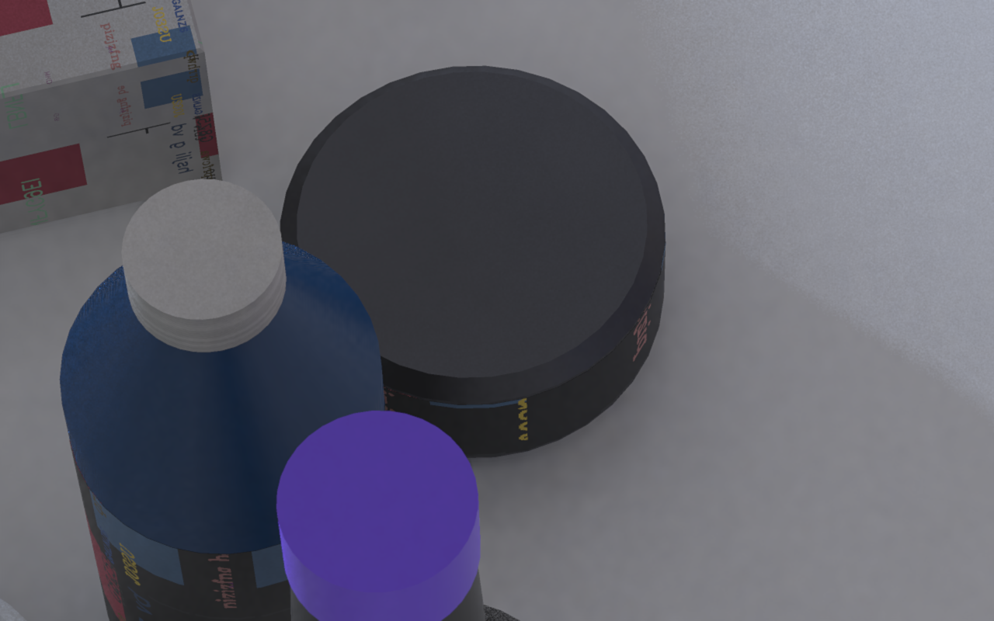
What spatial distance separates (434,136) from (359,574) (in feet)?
1.15

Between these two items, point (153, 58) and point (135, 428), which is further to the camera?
point (153, 58)

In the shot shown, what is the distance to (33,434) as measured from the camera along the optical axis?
1028 mm

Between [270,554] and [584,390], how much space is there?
12.1cm

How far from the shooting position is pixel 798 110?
1.06 m

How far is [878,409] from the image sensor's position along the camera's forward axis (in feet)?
3.37

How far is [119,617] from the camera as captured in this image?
0.96 meters

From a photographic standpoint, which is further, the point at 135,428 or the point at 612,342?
the point at 612,342

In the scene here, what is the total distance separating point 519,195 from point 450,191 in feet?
0.05

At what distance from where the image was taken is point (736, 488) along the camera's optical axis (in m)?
1.02

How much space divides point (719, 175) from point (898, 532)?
0.10 metres

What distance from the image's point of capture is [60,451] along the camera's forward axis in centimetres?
102.6

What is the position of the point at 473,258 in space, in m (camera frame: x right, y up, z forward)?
(-0.005, 0.011, 1.007)

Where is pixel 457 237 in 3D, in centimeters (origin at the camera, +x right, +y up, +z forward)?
(-0.9, 1.6, 101.0)

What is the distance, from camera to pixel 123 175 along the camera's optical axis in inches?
41.06

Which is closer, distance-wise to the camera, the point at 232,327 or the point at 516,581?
the point at 232,327

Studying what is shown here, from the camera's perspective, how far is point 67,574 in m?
1.01
